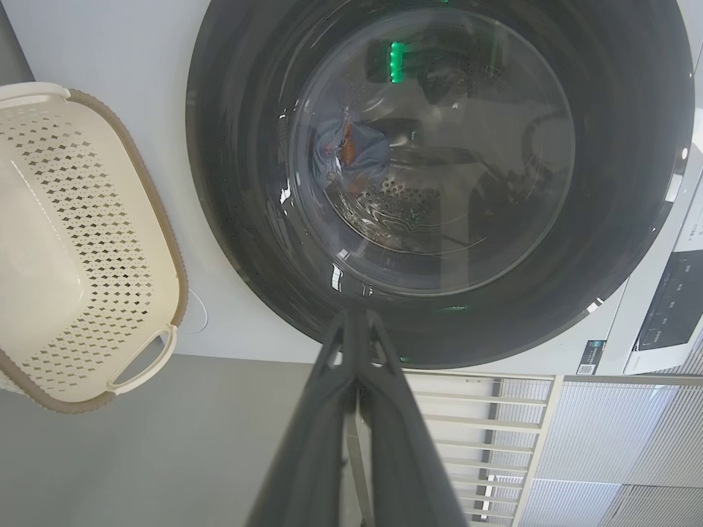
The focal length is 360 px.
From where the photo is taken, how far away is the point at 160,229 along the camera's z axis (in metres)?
0.447

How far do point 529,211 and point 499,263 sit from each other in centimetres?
6.6

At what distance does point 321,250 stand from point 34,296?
0.350 meters

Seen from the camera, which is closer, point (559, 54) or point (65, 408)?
point (559, 54)

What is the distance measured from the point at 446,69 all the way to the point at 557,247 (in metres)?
0.208

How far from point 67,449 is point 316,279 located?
383mm

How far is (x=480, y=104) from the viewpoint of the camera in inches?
13.08

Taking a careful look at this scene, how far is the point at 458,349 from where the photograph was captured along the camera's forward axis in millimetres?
419

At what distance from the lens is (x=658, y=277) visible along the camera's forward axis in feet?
1.219

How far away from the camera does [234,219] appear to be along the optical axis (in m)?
0.376

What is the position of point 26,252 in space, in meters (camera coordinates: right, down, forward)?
(-0.385, -0.013, 0.426)

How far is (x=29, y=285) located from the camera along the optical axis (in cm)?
42.9

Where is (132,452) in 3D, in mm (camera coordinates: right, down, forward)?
(-332, 288, 550)

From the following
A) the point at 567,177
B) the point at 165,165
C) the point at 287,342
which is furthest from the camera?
the point at 287,342

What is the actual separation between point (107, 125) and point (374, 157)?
0.284m

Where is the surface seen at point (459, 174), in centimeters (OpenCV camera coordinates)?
(11.5, -9.4, 37.1)

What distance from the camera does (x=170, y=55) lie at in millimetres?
351

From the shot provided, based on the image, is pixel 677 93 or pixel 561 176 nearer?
pixel 677 93

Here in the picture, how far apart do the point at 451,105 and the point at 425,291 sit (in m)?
0.209

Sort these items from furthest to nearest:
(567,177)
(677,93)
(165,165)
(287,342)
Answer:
(287,342) > (165,165) > (567,177) > (677,93)

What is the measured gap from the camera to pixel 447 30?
309 mm

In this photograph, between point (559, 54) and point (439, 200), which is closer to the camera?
point (559, 54)

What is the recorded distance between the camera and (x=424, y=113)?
35.3 cm
